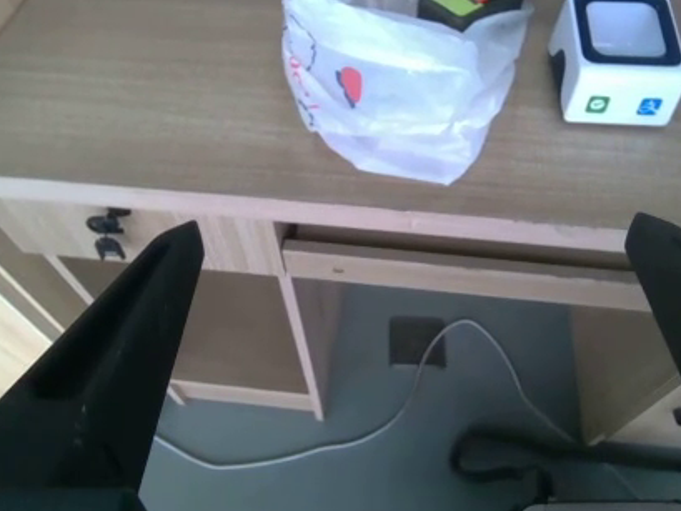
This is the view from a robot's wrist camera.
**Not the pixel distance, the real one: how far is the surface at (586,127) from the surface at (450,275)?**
7.1 in

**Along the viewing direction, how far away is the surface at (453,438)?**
39.5 in

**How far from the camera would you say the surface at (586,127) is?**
18.9 in

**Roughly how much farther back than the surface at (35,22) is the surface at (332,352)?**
19.4 in

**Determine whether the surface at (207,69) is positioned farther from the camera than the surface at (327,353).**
Nope

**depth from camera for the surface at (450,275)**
20.8 in

